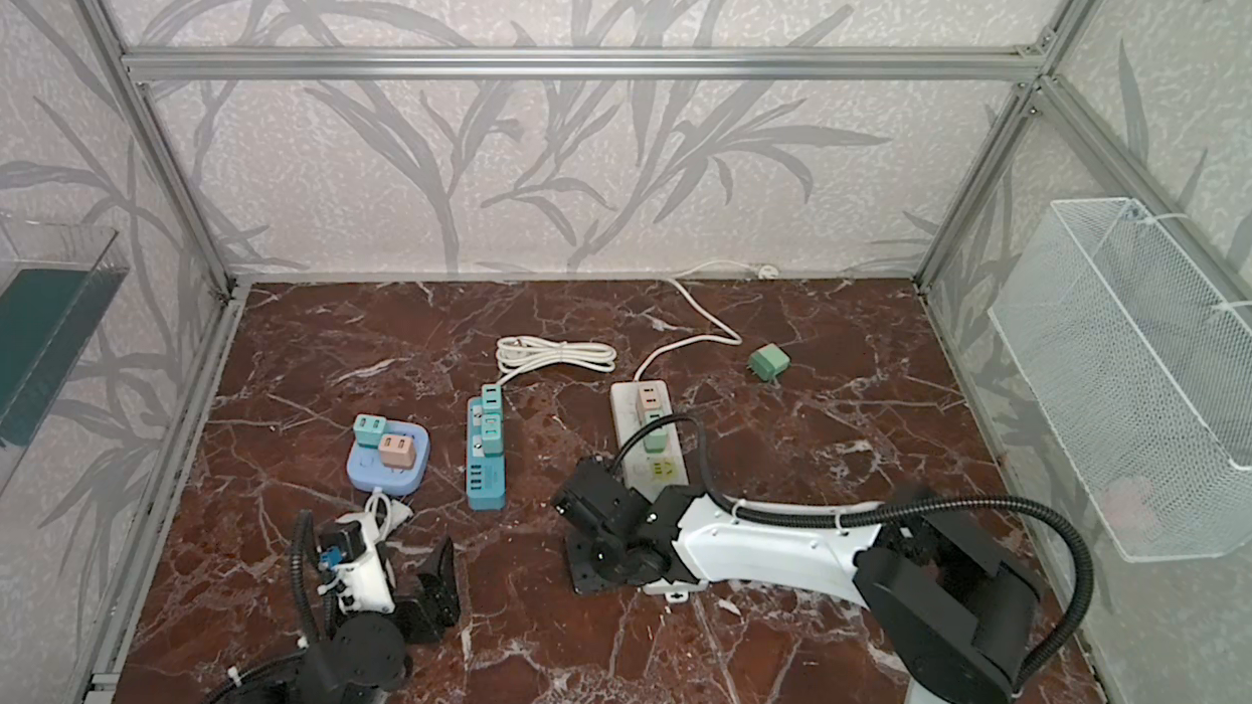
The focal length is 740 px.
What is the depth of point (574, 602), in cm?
90.1
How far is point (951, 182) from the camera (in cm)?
115.6
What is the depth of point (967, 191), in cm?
113.4
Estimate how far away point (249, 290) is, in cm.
124.5
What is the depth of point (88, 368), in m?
0.95
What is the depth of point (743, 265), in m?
1.28
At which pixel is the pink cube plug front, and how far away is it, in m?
(396, 450), 0.948 m
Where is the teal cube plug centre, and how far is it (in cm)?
(368, 428), 97.3 cm
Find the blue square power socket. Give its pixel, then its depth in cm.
(365, 471), 98.8 cm
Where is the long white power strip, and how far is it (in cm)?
(648, 447), 99.7 cm
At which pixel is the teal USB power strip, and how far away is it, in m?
(485, 415), 0.986 m
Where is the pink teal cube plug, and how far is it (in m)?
(652, 395), 1.003 m
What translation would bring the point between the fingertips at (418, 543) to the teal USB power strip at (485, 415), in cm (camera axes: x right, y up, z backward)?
5.4, 11.6, -20.2
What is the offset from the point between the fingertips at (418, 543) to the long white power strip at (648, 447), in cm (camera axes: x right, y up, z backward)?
27.3, 7.3, -21.3
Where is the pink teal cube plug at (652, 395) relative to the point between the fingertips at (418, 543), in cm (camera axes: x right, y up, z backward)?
27.9, 14.2, -21.9
